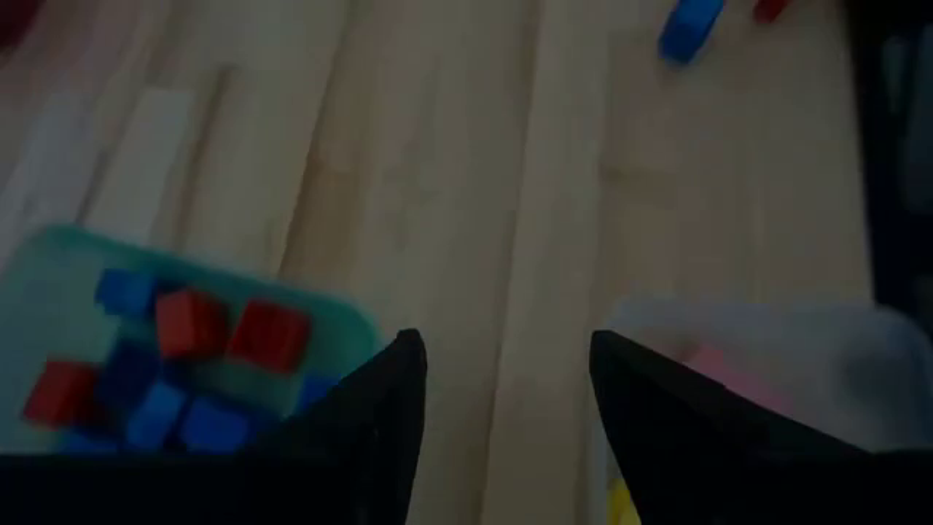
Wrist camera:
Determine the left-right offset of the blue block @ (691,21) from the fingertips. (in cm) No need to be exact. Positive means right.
+12
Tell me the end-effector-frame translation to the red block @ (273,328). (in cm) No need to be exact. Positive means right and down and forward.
(-12, +6, +13)
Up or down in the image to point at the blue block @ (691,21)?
up
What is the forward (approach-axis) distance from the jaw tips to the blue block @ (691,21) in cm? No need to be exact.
21
